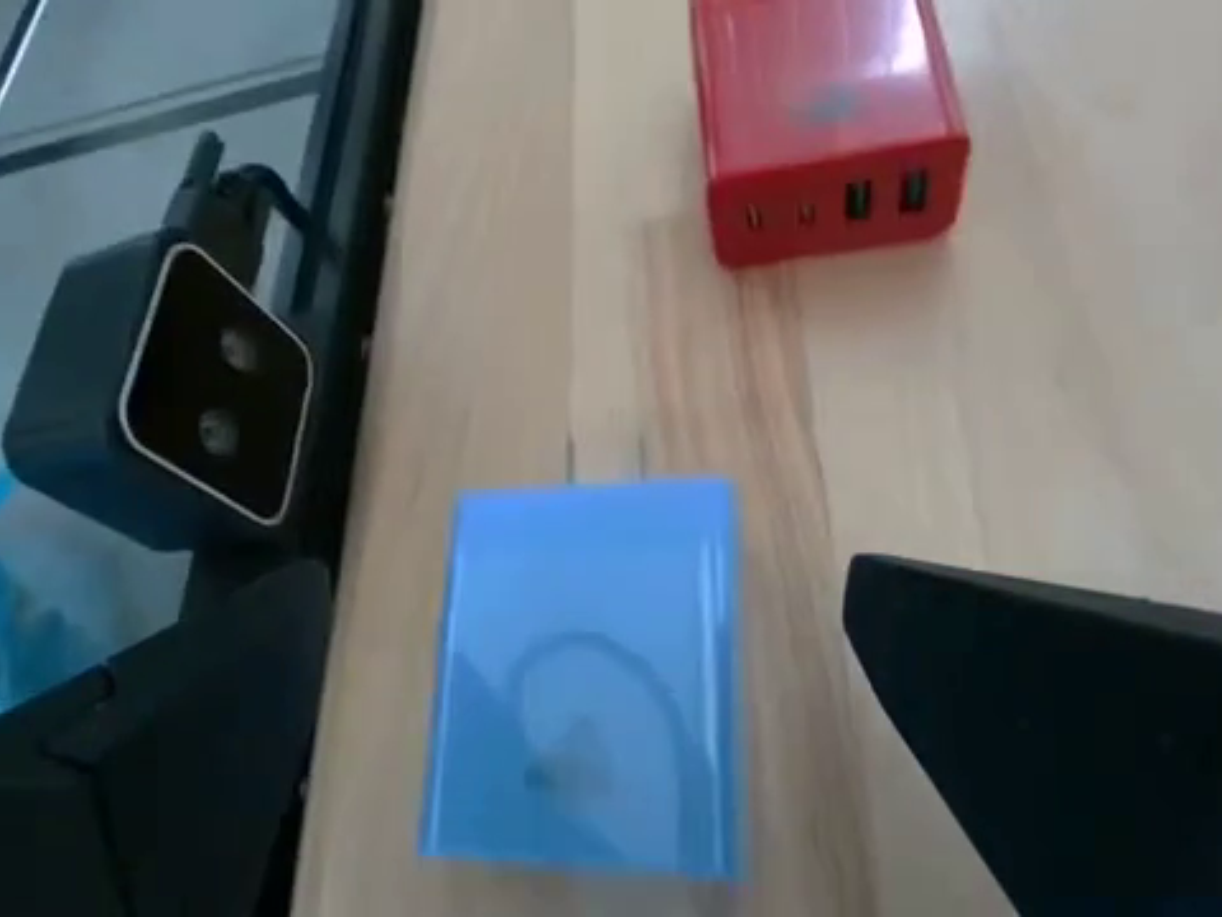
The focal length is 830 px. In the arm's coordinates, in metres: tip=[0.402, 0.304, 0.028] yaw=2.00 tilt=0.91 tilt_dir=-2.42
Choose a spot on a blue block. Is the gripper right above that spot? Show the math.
Blue block: at (596, 668)
Going straight down, the gripper lands at: (623, 623)
Gap right in the picture: about -0.004 m
Gap up in the picture: about -0.006 m
Picture right, in the arm's axes = (cos(yaw), sin(yaw)) = (cos(2.00), sin(2.00)) = (-0.416, 0.909)
Picture up, in the arm's axes = (-sin(yaw), cos(yaw)) = (-0.909, -0.416)
Move = gap right * picture right + gap up * picture up = -0.004 * (-0.416, 0.909) + (-0.006) * (-0.909, -0.416) = (0.007, -0.001) m
Target = tip + move = (0.402, 0.304) + (0.007, -0.001) = (0.409, 0.303) m
Length of the move = sqrt(0.007^2 + (-0.001)^2) = 0.007 m
Lined up (within 0.02 m)? 0.007 < 0.02, so yes
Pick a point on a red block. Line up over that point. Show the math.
Red block: at (826, 115)
Going straight down, the gripper lands at: (623, 623)
Gap right in the picture: about 0.043 m
Gap up in the picture: about 0.091 m
Picture right, in the arm's axes = (cos(yaw), sin(yaw)) = (cos(2.00), sin(2.00)) = (-0.416, 0.909)
Picture up, in the arm's axes = (-sin(yaw), cos(yaw)) = (-0.909, -0.416)
Move = gap right * picture right + gap up * picture up = 0.043 * (-0.416, 0.909) + 0.091 * (-0.909, -0.416) = (-0.101, 0.001) m
Target = tip + move = (0.402, 0.304) + (-0.101, 0.001) = (0.301, 0.305) m
Length of the move = sqrt((-0.101)^2 + 0.001^2) = 0.101 m
Lined up already (within 0.02 m)? 0.101 >= 0.02, so no
